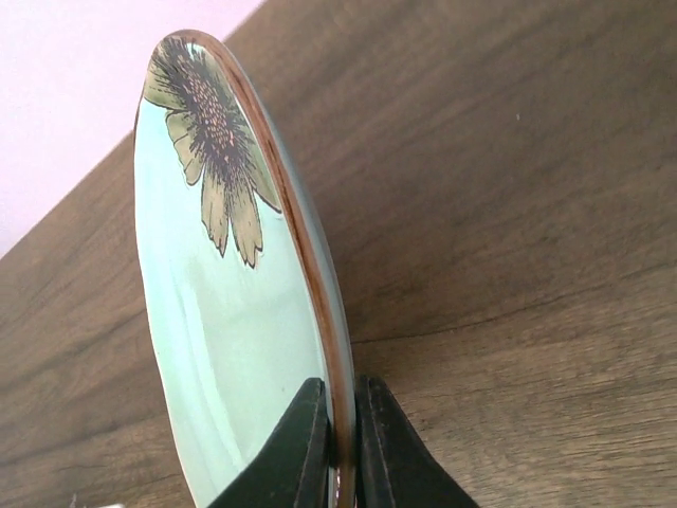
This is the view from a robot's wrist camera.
(1) How far is pixel (272, 326) from me, looking through this camera (m)? Digits only.
Solution: 0.128
(2) Give me the depth of pixel (183, 139). Use m. Digits only.
Solution: 0.156
(3) So how much further back is pixel (116, 171) than pixel (179, 306), then (m)? Digits only.
Solution: 0.183
(4) what is distance of pixel (520, 286) to the camera
Use m. Digits only.
Solution: 0.172
(5) Tell me the distance from the camera to pixel (317, 153). Use m. Digits only.
Solution: 0.247
(6) How far away does pixel (419, 32) sit from the point where this was shot (m)? Digits only.
Solution: 0.221
(7) How far from pixel (317, 153) is pixel (116, 171) (m)? Digits only.
Solution: 0.232
